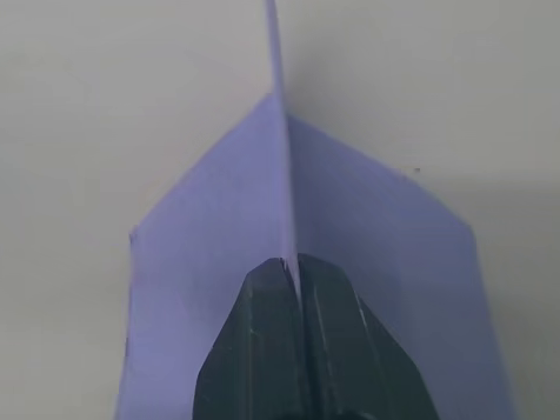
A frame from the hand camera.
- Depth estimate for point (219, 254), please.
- Approx. 111 mm
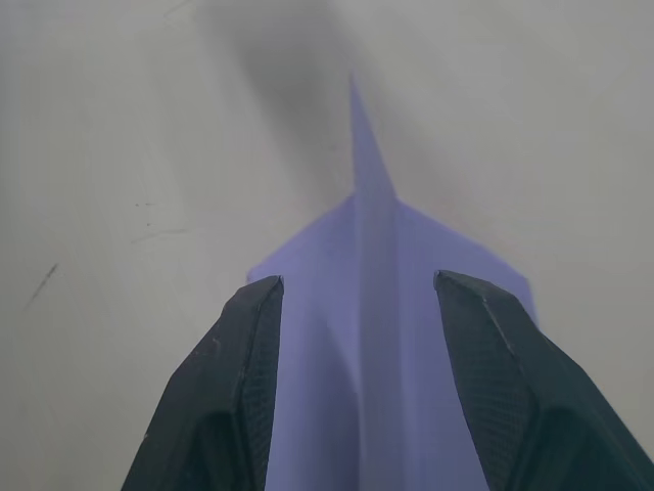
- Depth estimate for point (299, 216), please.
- Approx. 153 mm
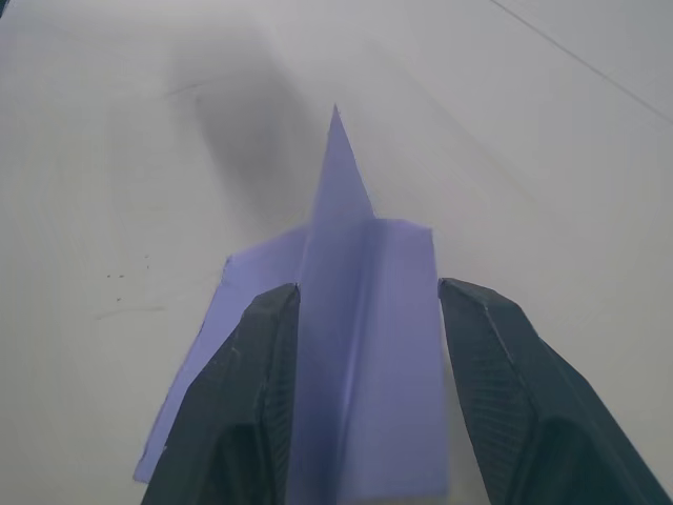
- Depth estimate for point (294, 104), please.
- Approx. 226 mm
